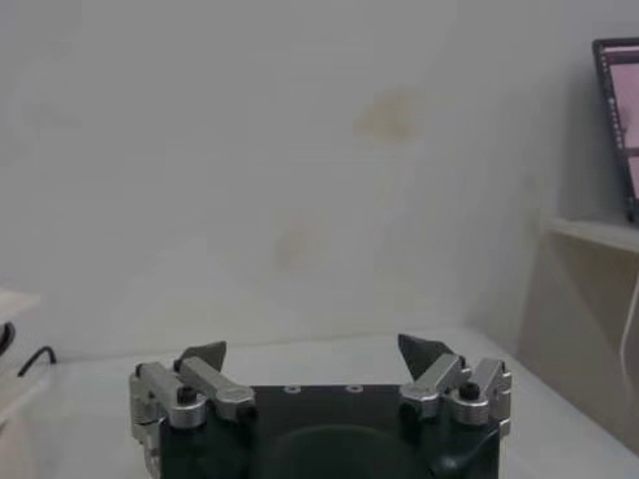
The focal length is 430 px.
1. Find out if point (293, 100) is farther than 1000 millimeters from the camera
No
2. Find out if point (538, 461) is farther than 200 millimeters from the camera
Yes
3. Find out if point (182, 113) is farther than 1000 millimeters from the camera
No
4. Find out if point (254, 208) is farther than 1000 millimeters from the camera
No
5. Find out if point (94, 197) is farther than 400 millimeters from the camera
Yes
